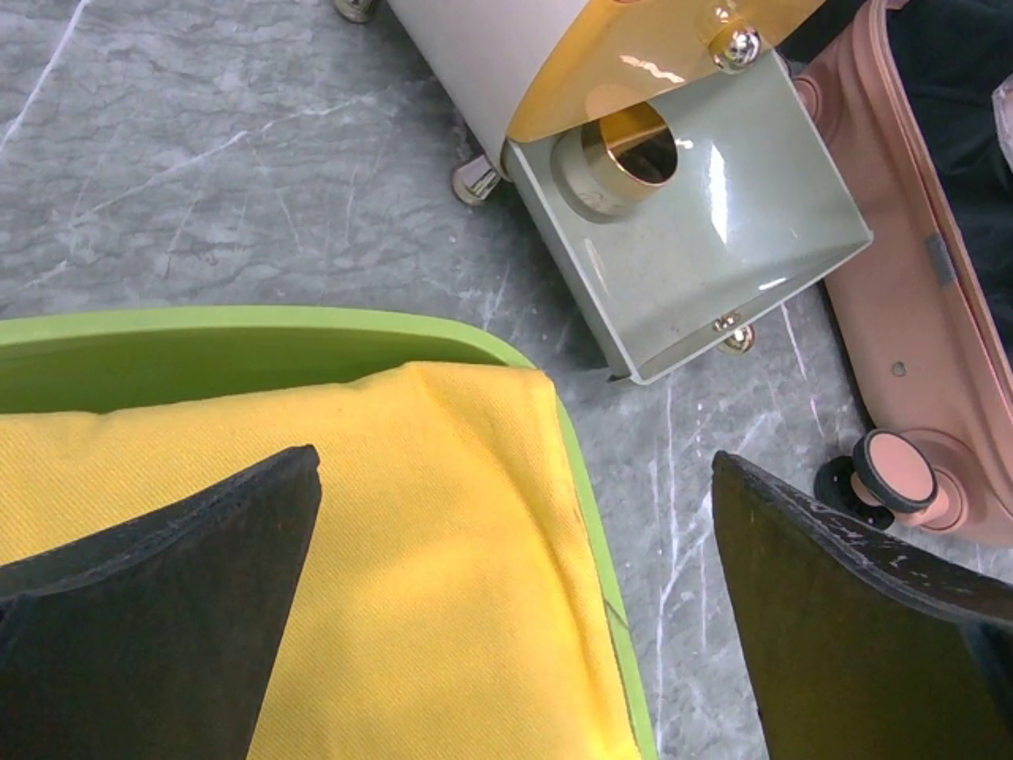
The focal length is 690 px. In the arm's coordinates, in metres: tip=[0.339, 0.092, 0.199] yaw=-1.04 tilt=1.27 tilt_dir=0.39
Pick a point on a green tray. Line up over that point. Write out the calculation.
Green tray: at (110, 360)
Going straight down, the gripper lands at: (394, 528)
Offset right in the picture ≈ -0.099 m
Offset up in the picture ≈ 0.049 m
Picture right, in the arm's axes = (cos(yaw), sin(yaw)) = (cos(-1.04), sin(-1.04)) = (0.506, -0.862)
Picture up, in the arm's axes = (-sin(yaw), cos(yaw)) = (0.862, 0.506)
Move = offset right × picture right + offset up × picture up = -0.099 × (0.506, -0.862) + 0.049 × (0.862, 0.506) = (-0.008, 0.110) m
Target = tip + move = (0.339, 0.092) + (-0.008, 0.110) = (0.331, 0.202) m
Distance to move = √((-0.008)² + 0.110²) = 0.110 m
Lined up before moving (within 0.02 m)? 0.110 ≥ 0.02, so no
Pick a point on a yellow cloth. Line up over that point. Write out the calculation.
Yellow cloth: at (445, 661)
Going straight down, the gripper lands at: (394, 528)
Offset right in the picture ≈ 0.021 m
Offset up in the picture ≈ -0.044 m
Picture right, in the arm's axes = (cos(yaw), sin(yaw)) = (cos(-1.04), sin(-1.04)) = (0.506, -0.862)
Picture up, in the arm's axes = (-sin(yaw), cos(yaw)) = (0.862, 0.506)
Move = offset right × picture right + offset up × picture up = 0.021 × (0.506, -0.862) + (-0.044) × (0.862, 0.506) = (-0.027, -0.040) m
Target = tip + move = (0.339, 0.092) + (-0.027, -0.040) = (0.312, 0.052) m
Distance to move = √((-0.027)² + (-0.040)²) = 0.048 m
Lined up before moving (within 0.02 m)? 0.048 ≥ 0.02, so no
